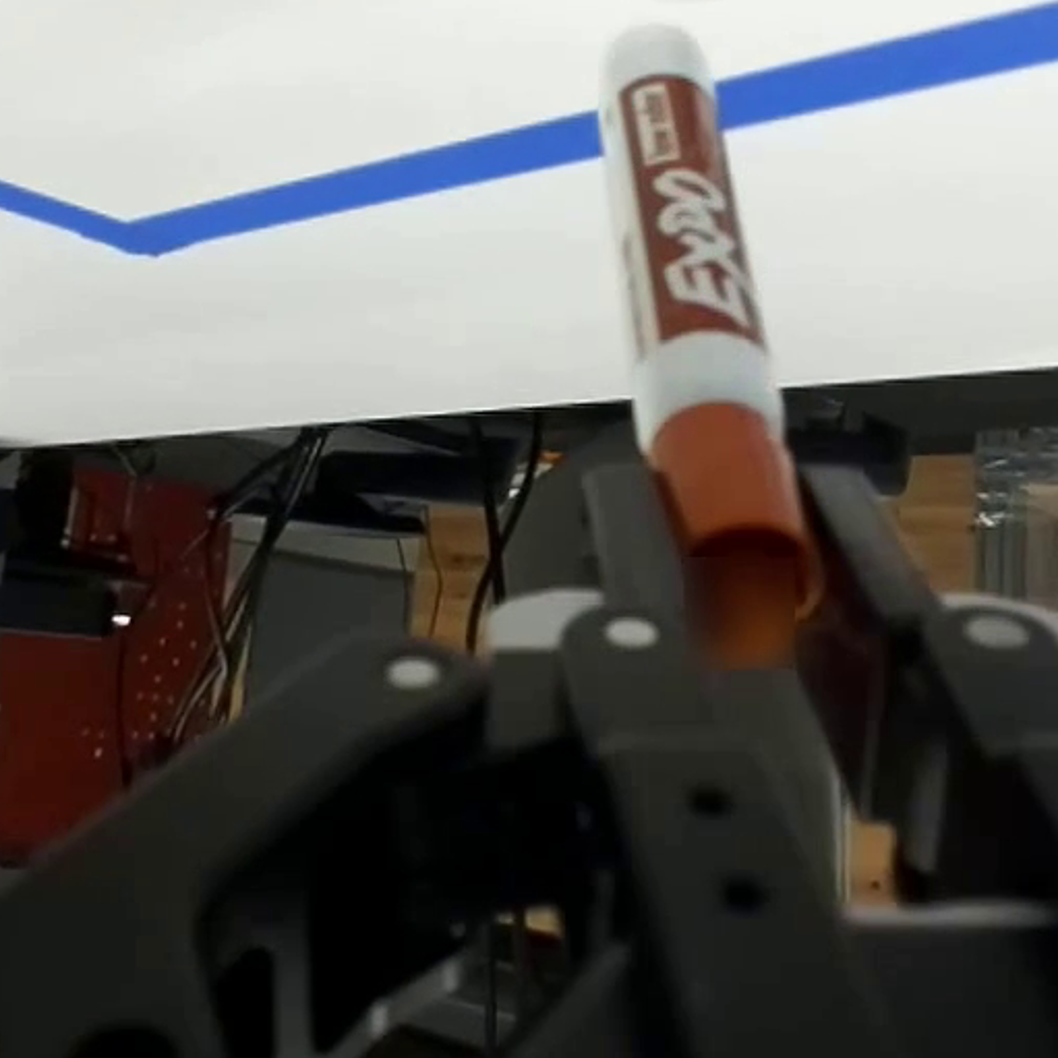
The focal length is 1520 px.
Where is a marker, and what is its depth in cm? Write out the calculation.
Location: (704, 386)
Edges: (637, 361), (762, 333)
Apparent span = √((762 - 637)² + (361 - 333)²) = 128 px
Physical span ≈ 1.5 cm
Distance = focal length × physical span / apparent span = 1520 × 1.5 / 128 = 17.8 cm
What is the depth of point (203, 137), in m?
0.354
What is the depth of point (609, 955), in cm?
9.2
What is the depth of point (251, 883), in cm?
9.7
